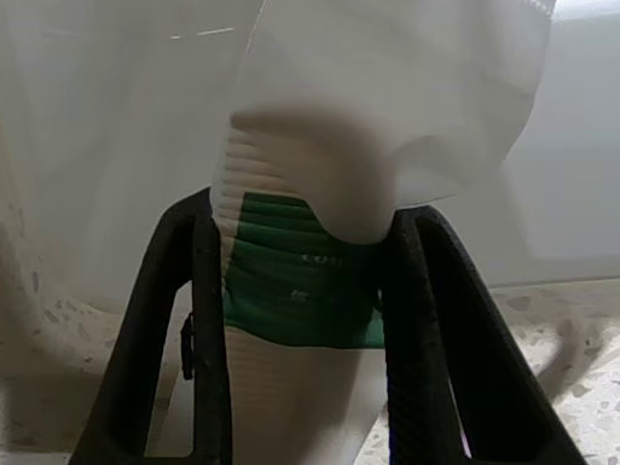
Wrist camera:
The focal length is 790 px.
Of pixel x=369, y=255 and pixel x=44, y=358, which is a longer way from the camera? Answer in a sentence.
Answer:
Out of pixel x=369, y=255 and pixel x=44, y=358, the one further from the camera is pixel x=44, y=358.
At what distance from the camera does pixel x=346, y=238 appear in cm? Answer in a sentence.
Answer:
The distance from the camera to pixel x=346, y=238 is 12.0 cm.
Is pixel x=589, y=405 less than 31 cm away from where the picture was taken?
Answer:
yes
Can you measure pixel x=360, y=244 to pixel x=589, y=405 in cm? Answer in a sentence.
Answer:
The distance separating pixel x=360, y=244 and pixel x=589, y=405 is roughly 7.6 cm.
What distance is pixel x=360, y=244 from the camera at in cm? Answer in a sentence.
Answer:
Pixel x=360, y=244 sits 12.1 cm from the camera.
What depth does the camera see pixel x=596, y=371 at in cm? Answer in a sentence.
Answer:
The camera is separated from pixel x=596, y=371 by 16.1 cm.
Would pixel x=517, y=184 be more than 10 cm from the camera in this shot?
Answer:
yes
